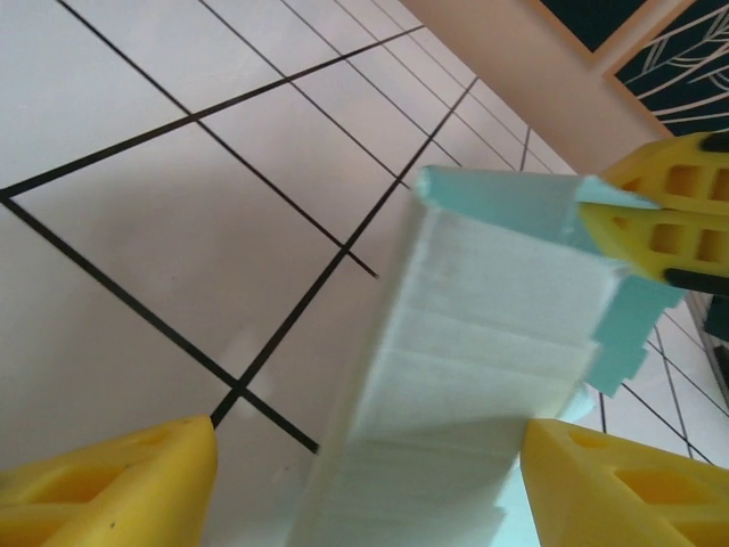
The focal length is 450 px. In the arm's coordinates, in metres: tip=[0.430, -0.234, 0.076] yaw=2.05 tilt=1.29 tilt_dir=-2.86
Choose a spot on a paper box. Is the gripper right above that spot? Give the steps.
Paper box: at (489, 331)
Spot straight below the gripper: (369, 440)
Offset right in the image ≈ 0.001 m
Offset up in the image ≈ 0.006 m
Image right, in the arm's axes = (cos(yaw), sin(yaw)) = (cos(2.05), sin(2.05)) = (-0.461, 0.887)
Image up, in the arm's axes = (-sin(yaw), cos(yaw)) = (-0.887, -0.461)
Move = offset right × image right + offset up × image up = 0.001 × (-0.461, 0.887) + 0.006 × (-0.887, -0.461) = (-0.006, -0.002) m
Target = tip + move = (0.430, -0.234) + (-0.006, -0.002) = (0.424, -0.236) m
Length of the move = √((-0.006)² + (-0.002)²) = 0.006 m
Lined up (within 0.02 m)? 0.006 < 0.02, so yes
